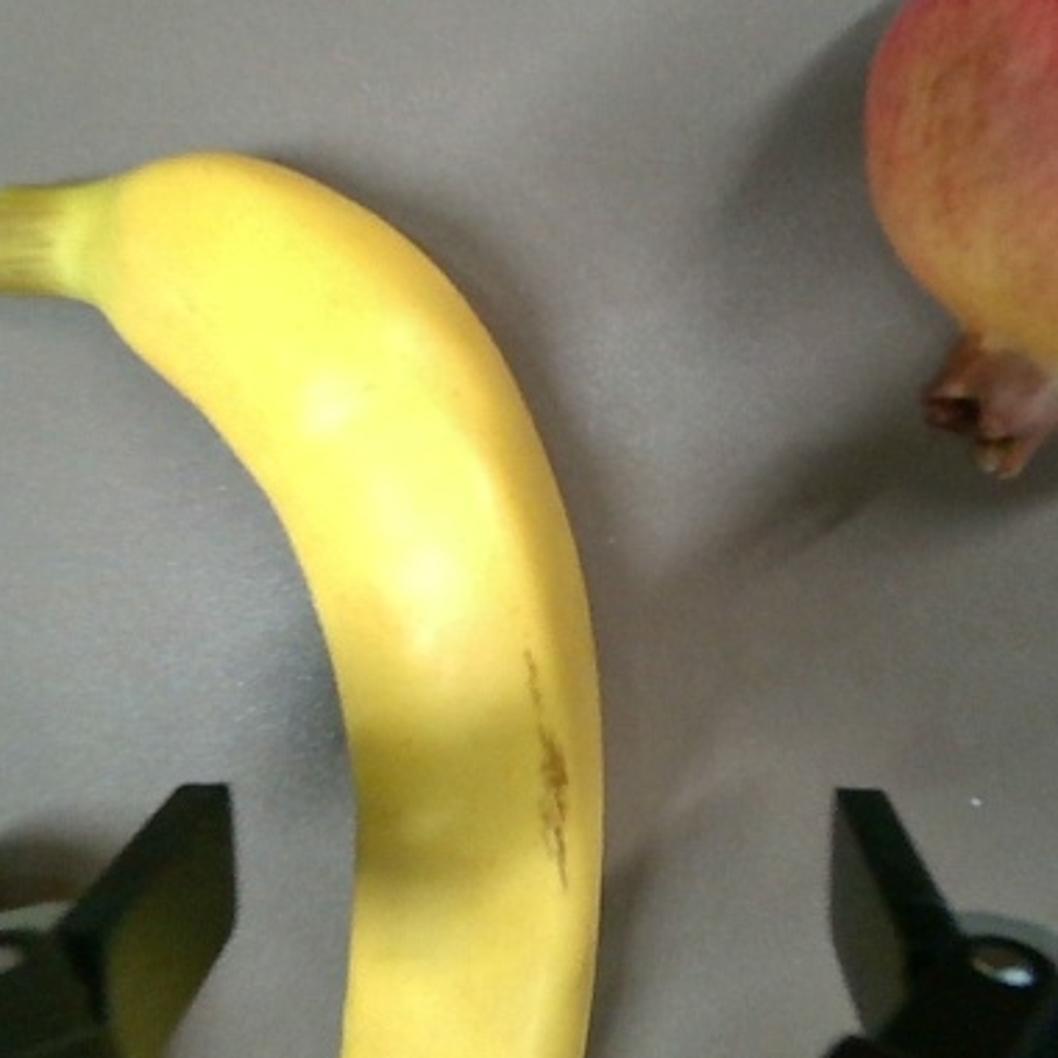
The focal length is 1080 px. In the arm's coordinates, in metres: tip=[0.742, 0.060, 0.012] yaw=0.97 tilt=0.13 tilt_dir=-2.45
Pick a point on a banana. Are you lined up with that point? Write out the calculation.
Banana: pixel (321, 341)
Where the gripper would land: (531, 851)
Error right in the picture ≈ -0.022 m
Error up in the picture ≈ 0.077 m
Picture right, in the arm's axes = (cos(yaw), sin(yaw)) = (cos(0.97), sin(0.97)) = (0.565, 0.825)
Picture up, in the arm's axes = (-sin(yaw), cos(yaw)) = (-0.825, 0.565)
Move = error right × picture right + error up × picture up = -0.022 × (0.565, 0.825) + 0.077 × (-0.825, 0.565) = (-0.076, 0.025) m
Goal = tip + move = (0.742, 0.060) + (-0.076, 0.025) = (0.666, 0.085) m
Length of the move = √((-0.076)² + 0.025²) = 0.080 m
Lined up (within 0.02 m)? 0.080 ≥ 0.02, so no
